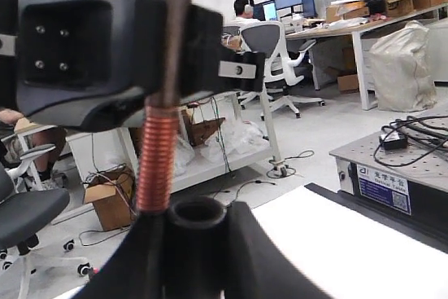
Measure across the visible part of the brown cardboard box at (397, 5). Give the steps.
Real size ≈ 23.9 cm
Edges: (385, 5), (413, 5)
Apparent size = 413 - 385 = 28 px
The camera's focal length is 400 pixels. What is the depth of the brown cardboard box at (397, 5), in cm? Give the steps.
Distance = focal length · real size / apparent size = 400 · 23.9 / 28 = 341.4 cm
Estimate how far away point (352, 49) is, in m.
4.029
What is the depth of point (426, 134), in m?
0.781
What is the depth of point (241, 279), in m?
0.092
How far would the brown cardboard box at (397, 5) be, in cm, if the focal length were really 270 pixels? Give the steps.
Distance = focal length · real size / apparent size = 270 · 23.9 / 28 = 230.5 cm
